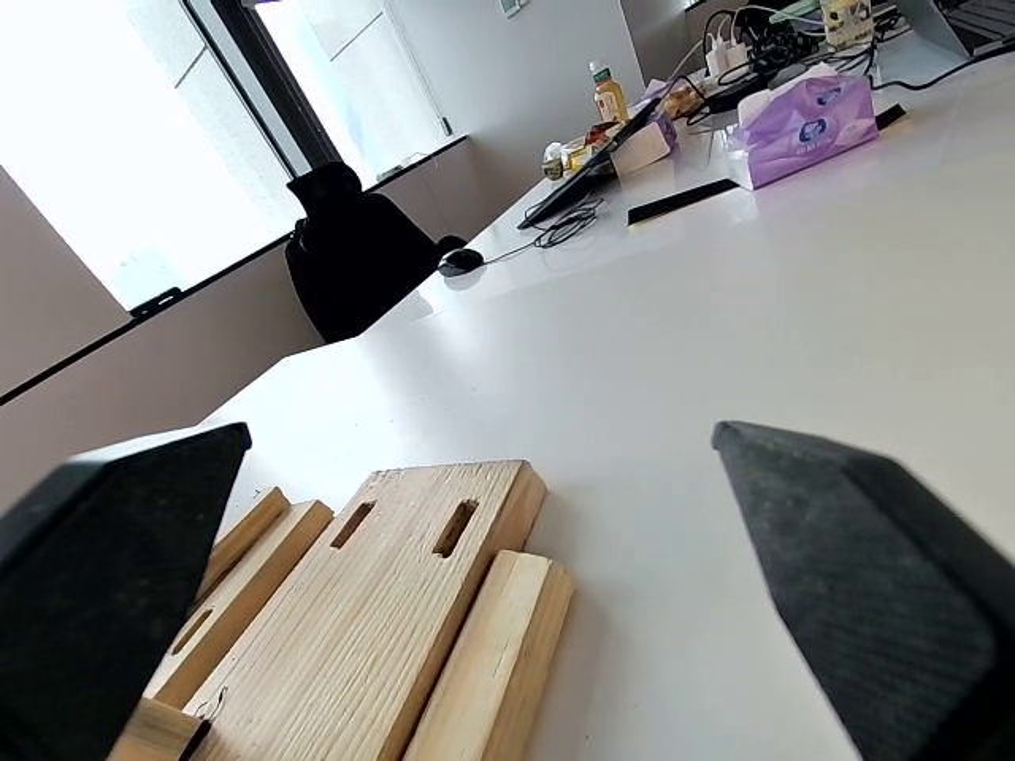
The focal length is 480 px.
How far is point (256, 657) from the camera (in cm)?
24.3
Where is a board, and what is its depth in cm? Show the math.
Location: (484, 701)
Edge pixels: (453, 649), (542, 688)
Size in pixels = √((542 − 453)² + (688 − 649)²) = 97 px
Real size ≈ 3.8 cm
Depth = focal length × real size / size in pixels = 480 × 3.8 / 97 = 18.8 cm
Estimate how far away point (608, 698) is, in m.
0.176
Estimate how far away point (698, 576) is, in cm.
19.8
